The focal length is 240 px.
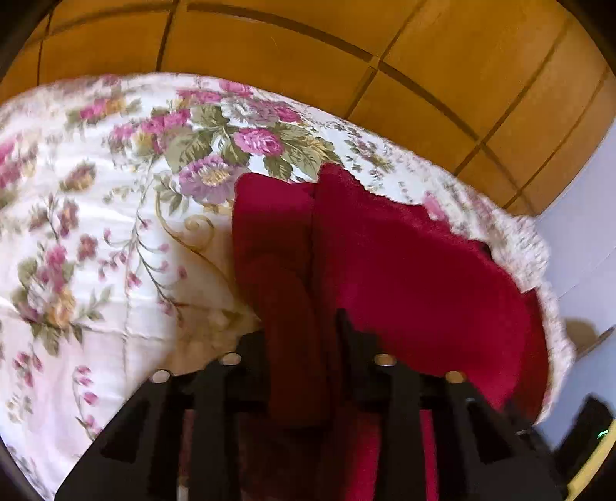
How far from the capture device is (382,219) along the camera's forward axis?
0.528 feet

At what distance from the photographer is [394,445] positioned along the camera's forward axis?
0.042 m

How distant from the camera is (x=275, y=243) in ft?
0.442

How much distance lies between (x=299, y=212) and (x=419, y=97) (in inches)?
18.15

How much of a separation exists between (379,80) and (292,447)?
536mm

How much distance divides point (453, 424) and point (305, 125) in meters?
0.313

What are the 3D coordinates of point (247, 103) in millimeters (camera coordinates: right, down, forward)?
(-76, -197, 249)

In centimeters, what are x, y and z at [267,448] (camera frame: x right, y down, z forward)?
(-1.8, 8.8, 8.2)

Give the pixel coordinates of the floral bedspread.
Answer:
(96,231)

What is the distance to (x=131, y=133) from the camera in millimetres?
152

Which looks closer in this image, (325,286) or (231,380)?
(231,380)

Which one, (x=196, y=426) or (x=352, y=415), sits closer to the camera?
(x=196, y=426)

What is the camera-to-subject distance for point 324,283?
122mm

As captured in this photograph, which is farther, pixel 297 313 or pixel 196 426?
pixel 297 313

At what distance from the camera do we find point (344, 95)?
1.263 ft

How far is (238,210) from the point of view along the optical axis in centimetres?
13.7

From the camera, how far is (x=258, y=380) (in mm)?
72

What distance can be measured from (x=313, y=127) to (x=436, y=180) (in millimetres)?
262
